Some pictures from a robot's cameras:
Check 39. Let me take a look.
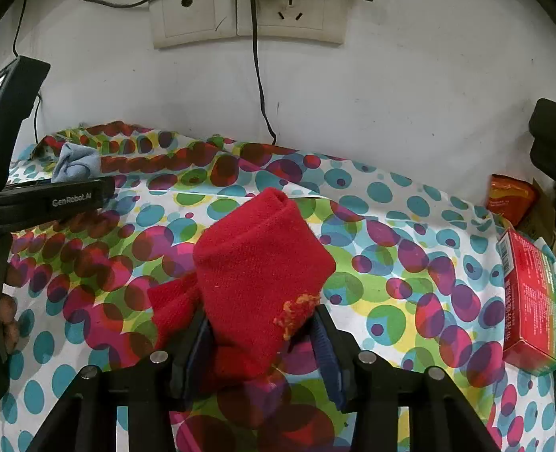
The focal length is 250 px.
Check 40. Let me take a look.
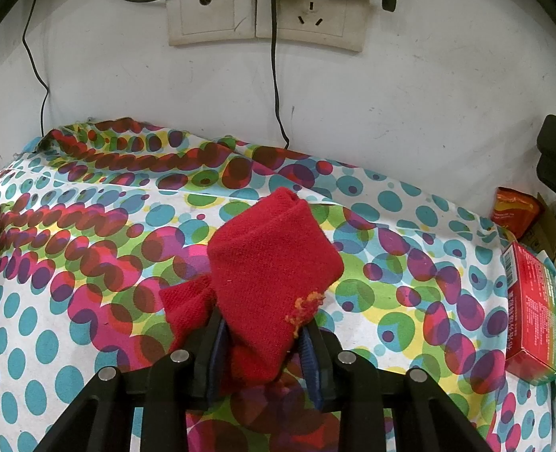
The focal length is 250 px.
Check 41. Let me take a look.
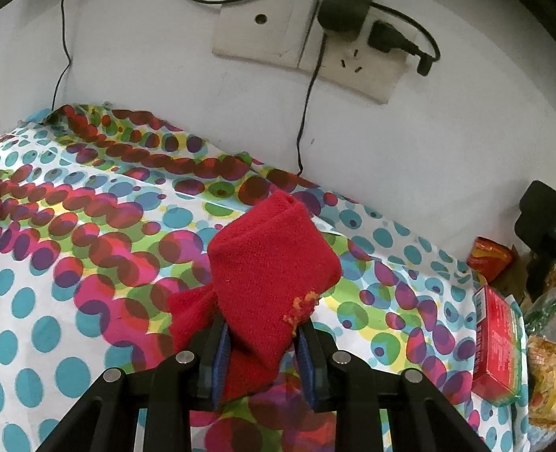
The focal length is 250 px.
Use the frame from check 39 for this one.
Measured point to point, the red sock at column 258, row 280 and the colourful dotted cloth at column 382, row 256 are 10.3 cm apart.
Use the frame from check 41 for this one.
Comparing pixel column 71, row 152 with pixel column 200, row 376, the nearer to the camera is pixel column 200, row 376.
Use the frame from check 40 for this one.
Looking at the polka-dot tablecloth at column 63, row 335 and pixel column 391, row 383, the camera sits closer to pixel column 391, row 383.
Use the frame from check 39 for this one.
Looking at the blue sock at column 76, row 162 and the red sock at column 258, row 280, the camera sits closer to the red sock.
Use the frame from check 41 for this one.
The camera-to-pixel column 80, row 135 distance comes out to 24.8 cm.
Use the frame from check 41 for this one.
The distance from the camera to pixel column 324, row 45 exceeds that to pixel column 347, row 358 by 9.1 cm.
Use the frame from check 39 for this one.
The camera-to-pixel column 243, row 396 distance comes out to 9.4 cm.
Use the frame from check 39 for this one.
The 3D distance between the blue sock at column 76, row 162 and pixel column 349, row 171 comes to 24.7 cm.
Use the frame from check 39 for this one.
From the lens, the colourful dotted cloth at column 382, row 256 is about 15.4 cm away.
